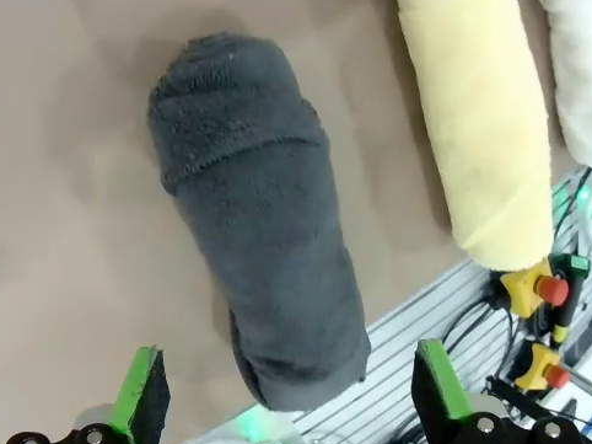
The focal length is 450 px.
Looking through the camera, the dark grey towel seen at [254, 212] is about 19.0 centimetres away.
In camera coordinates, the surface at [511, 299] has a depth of 59.4 centimetres.
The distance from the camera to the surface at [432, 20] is 23.4 centimetres.
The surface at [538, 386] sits 68.8 centimetres from the camera.
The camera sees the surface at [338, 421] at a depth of 55.5 centimetres.
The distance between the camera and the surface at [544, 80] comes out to 35.2 centimetres.
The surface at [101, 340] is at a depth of 24.5 centimetres.
